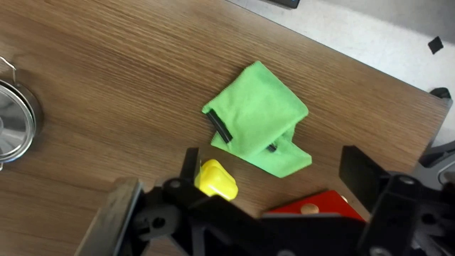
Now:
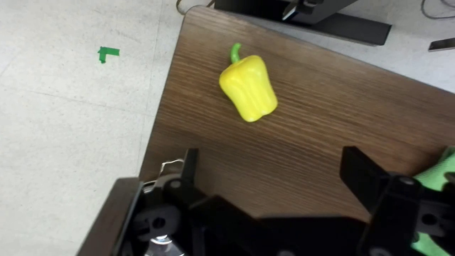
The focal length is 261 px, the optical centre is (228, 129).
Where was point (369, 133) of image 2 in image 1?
[188, 46]
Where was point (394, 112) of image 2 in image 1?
[207, 27]
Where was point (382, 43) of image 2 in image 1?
[295, 6]
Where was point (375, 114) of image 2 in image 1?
[192, 27]
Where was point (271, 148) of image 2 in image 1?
[98, 55]
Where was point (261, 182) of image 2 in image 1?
[93, 88]
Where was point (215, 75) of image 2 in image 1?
out of view
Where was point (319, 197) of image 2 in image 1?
[149, 105]
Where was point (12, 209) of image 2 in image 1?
out of view
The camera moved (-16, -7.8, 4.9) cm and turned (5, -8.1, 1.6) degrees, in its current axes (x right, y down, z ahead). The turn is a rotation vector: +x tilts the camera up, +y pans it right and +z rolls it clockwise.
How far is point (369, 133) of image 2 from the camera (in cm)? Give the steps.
In image 1: (188, 46)
Lens distortion: small
Corrected for the turn = (188, 46) rotated by (-5, 8.1, -1.6) degrees = (224, 72)
Disparity in x = 224 - 369 = -145 px
Pixels from centre = 224 - 228 = -4 px
Depth = (focal length * move right - pixels from centre * move ahead) / disparity = (261 * (-16) - (-4) * 4.9) / (-145) = (-4176 - (-19.6)) / (-145) = -4156.4 / (-145) = 28.7 cm
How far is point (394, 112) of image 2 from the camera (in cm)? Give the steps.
In image 1: (207, 27)
Lens distortion: small
Corrected for the turn = (207, 27) rotated by (-5, 8.1, -1.6) degrees = (242, 53)
Disparity in x = 242 - 394 = -152 px
Pixels from centre = 242 - 228 = 14 px
Depth = (focal length * move right - pixels from centre * move ahead) / disparity = (261 * (-16) - 14 * 4.9) / (-152) = (-4176 - 68.6) / (-152) = -4244.6 / (-152) = 27.9 cm
